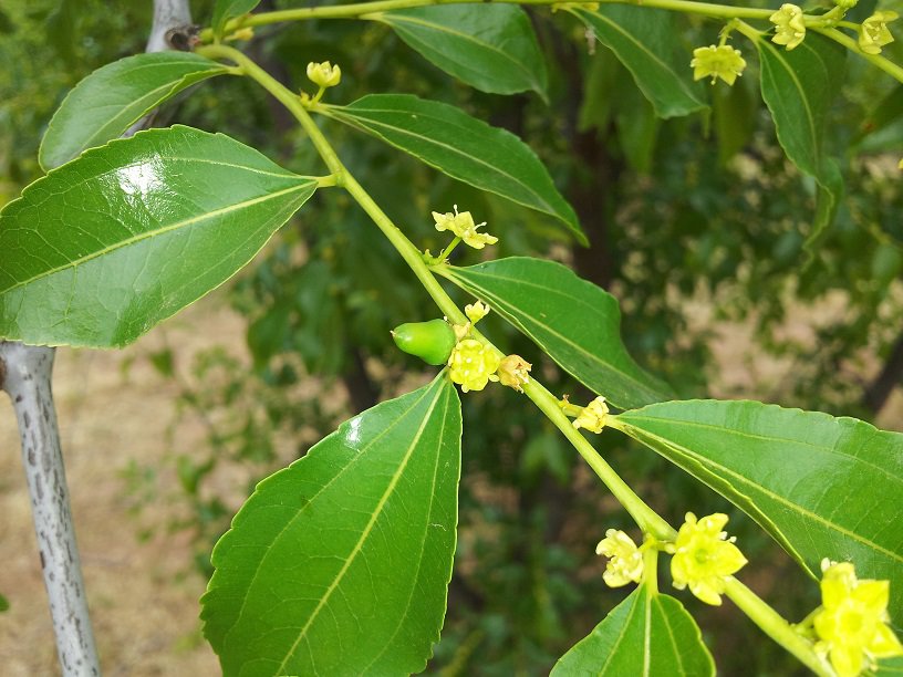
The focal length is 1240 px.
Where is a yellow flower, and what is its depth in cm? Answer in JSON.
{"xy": [704, 556], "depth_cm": 10.7}
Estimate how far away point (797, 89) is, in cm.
14.7
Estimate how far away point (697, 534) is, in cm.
10.8
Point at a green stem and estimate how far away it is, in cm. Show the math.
Position in the image: (444, 298)
Edge pixels: (221, 45), (666, 540)
Size in pixels = sqrt((666 - 221)^2 + (540 - 45)^2) = 666 px
Real size ≈ 6.6 cm
Depth = focal length * real size / size in pixels = 1240 * 6.6 / 666 = 12.3 cm
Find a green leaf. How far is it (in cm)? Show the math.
Position in the image: (460, 149)
Edge pixels: (321, 107), (584, 236)
Size in pixels = sqrt((584 - 321)^2 + (236 - 107)^2) = 293 px
Real size ≈ 3.5 cm
Depth = focal length * real size / size in pixels = 1240 * 3.5 / 293 = 14.8 cm
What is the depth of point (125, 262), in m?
0.123
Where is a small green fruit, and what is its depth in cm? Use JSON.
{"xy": [426, 340], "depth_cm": 11.9}
